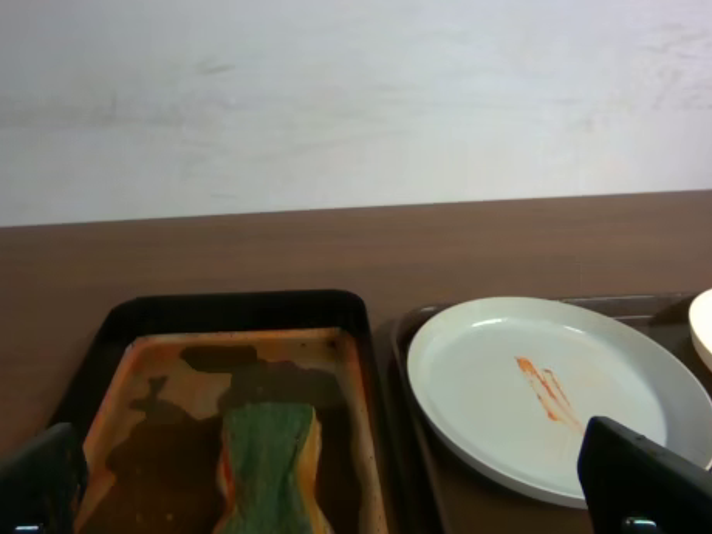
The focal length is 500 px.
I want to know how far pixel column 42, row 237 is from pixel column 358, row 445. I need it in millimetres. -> 460 millimetres
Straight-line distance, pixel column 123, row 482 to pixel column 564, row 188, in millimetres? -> 618 millimetres
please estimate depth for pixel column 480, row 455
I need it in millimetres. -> 302 millimetres
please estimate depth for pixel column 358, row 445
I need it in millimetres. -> 305 millimetres
